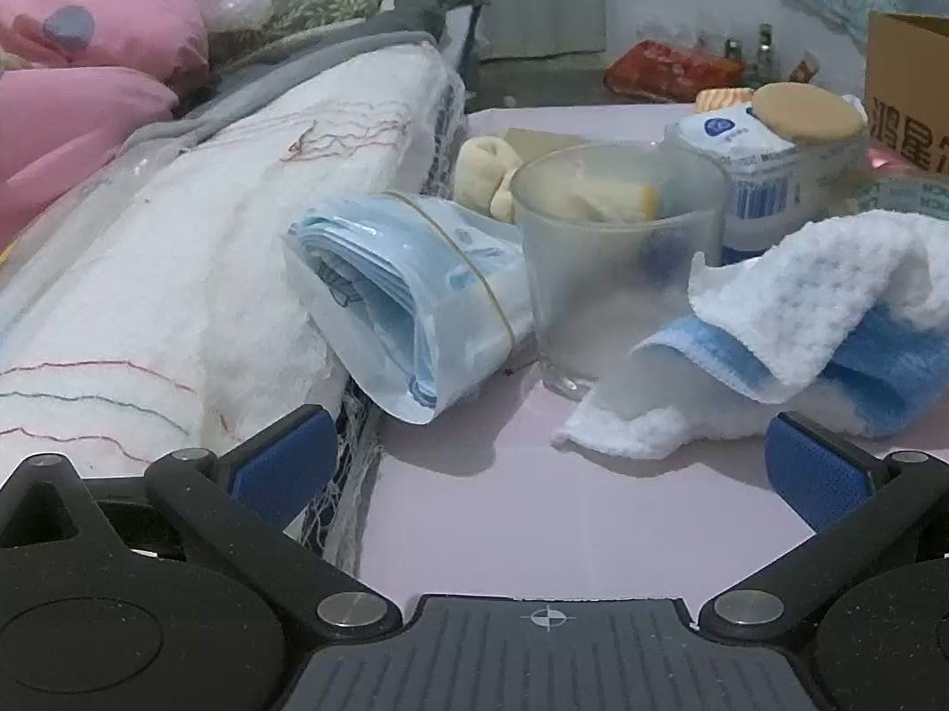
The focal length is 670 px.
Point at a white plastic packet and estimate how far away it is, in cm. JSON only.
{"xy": [417, 287], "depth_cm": 21.2}
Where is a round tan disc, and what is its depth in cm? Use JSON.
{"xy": [795, 110], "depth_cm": 28.0}
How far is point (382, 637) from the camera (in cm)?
5.7
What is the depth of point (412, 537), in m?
0.192
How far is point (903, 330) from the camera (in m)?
0.194
